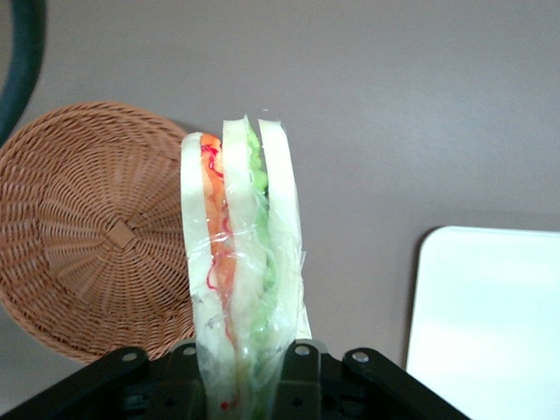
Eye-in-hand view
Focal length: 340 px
depth at the spot at column 19, row 311 - 15.1 inches
sensor-to-spot at column 31, row 276 distance - 15.8 inches
the basket at column 96, row 236 depth - 15.9 inches
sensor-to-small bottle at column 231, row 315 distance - small bottle not found
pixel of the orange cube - can't see any orange cube
viewer distance to the tray at column 490, row 315 - 15.9 inches
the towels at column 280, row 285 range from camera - not in frame
